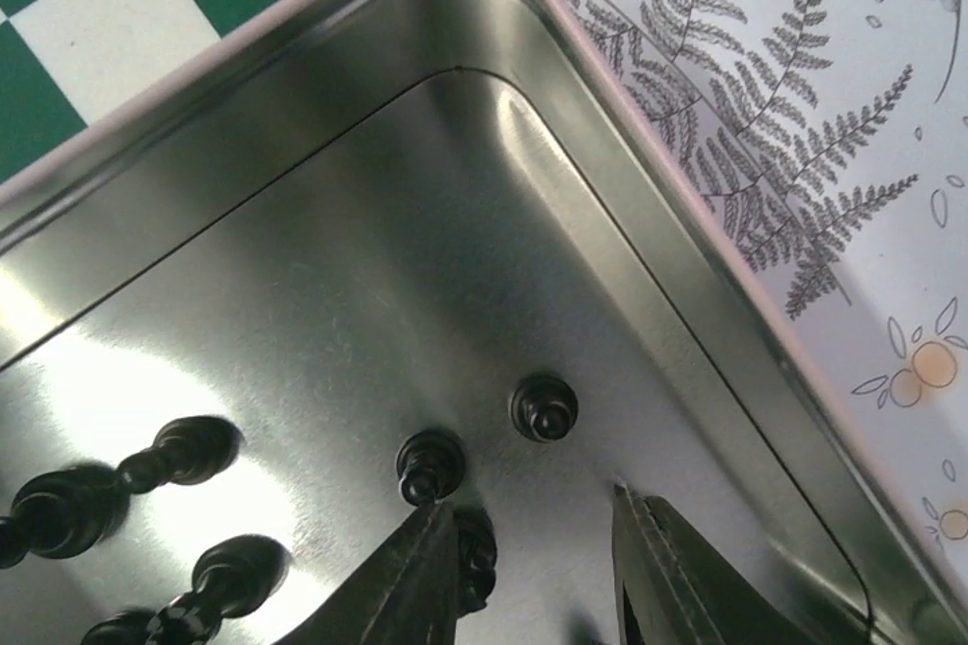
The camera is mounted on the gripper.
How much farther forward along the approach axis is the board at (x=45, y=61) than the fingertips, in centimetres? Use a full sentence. Depth-wise, along the approach, the board at (x=45, y=61) lies in front of the fingers by 7.2 cm.
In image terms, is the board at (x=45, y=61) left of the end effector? yep
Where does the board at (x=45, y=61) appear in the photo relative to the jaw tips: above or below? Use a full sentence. The board at (x=45, y=61) appears above the jaw tips in the photo.
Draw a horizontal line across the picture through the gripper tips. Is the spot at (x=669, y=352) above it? Yep.
